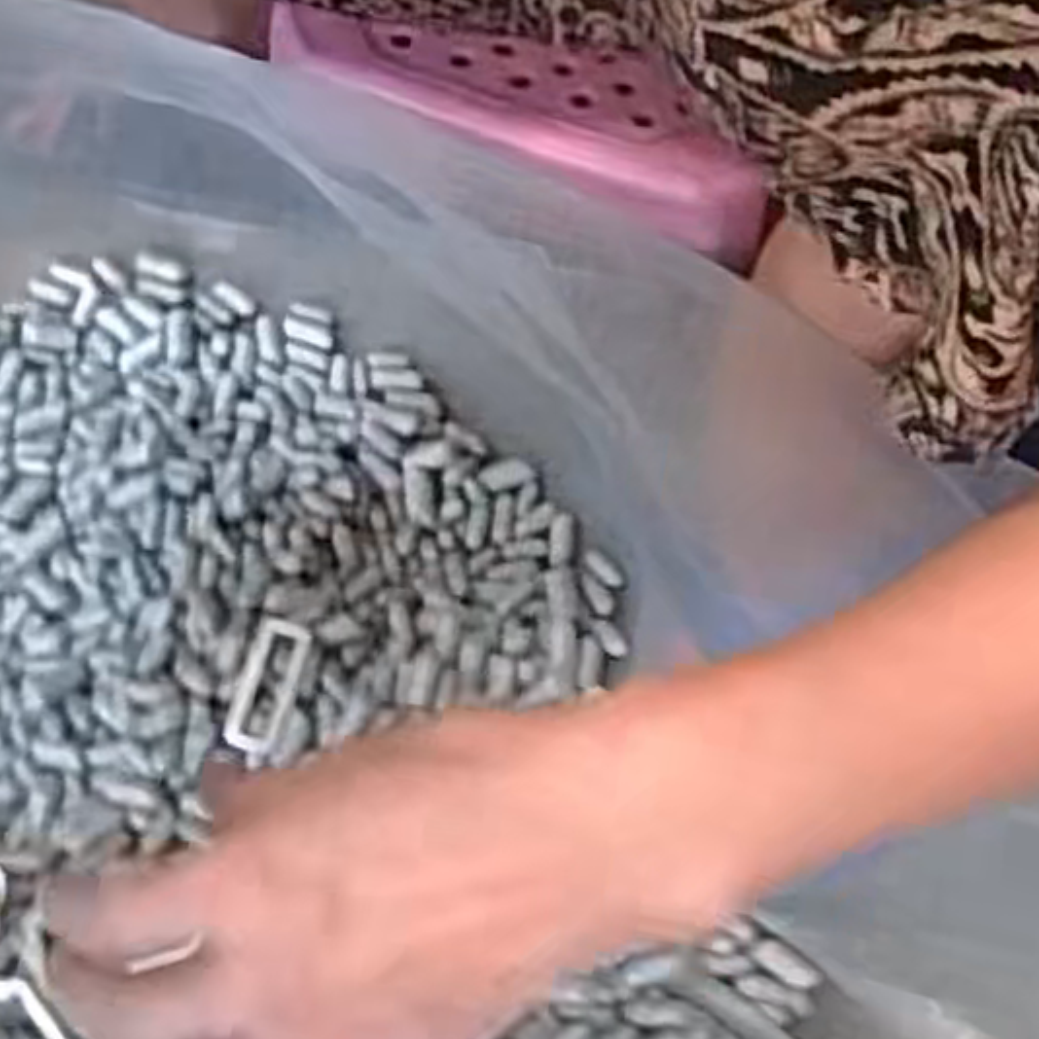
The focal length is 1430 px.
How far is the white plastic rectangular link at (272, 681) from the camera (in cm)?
43.3
